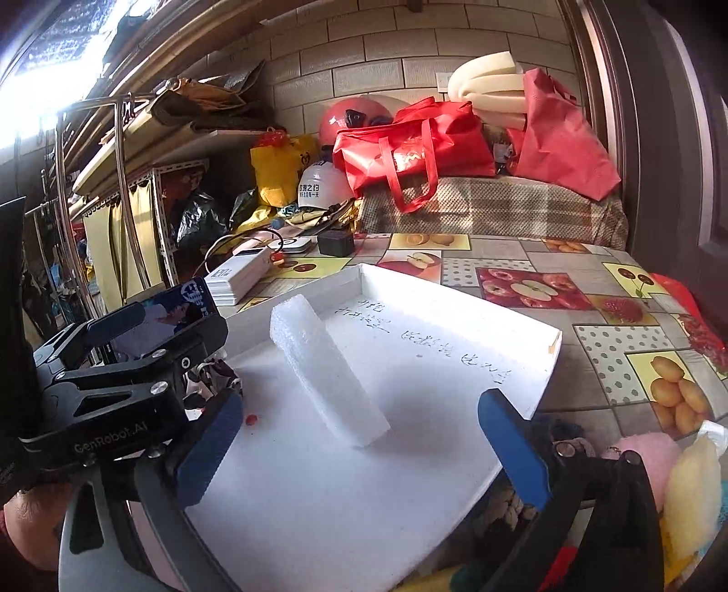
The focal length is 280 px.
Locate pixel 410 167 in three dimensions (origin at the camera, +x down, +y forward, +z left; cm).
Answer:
(-33.0, 58.9, -11.7)

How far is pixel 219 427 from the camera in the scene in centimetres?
8.3

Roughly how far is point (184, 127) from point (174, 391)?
819 mm

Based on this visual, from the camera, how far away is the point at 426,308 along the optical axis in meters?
0.285

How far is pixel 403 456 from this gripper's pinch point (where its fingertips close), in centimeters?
6.6

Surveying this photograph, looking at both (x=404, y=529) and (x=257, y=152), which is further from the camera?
(x=257, y=152)

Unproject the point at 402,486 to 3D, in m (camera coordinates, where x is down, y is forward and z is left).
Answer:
(0.102, 0.137, -0.024)

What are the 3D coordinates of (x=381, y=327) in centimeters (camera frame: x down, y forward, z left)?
(1.9, 28.7, -2.1)

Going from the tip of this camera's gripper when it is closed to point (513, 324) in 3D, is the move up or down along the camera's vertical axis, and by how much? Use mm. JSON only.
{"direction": "up", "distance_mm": 23}

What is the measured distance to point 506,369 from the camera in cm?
21.2

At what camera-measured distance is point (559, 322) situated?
0.257 meters

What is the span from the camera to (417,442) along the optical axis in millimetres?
164

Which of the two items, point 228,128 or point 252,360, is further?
point 228,128

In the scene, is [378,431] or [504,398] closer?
[504,398]

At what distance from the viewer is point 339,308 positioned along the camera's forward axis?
1.082 ft

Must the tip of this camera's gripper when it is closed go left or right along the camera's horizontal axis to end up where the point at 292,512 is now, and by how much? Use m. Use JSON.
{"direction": "left", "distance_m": 0.040}

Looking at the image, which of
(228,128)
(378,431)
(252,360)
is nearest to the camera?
(378,431)

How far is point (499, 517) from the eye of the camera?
0.332 ft

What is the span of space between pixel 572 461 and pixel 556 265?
1.451ft

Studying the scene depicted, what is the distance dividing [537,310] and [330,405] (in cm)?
26.6

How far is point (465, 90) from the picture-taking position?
0.533 m

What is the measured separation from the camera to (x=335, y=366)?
0.149 m

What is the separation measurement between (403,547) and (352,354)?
0.172 metres

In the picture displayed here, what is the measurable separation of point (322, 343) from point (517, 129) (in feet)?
2.684

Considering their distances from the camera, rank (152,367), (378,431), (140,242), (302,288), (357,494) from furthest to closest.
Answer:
(140,242) → (302,288) → (378,431) → (357,494) → (152,367)

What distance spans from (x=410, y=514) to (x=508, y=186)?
66.8 cm

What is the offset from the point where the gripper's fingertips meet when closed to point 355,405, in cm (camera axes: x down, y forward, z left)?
(1.8, 2.2, 0.4)
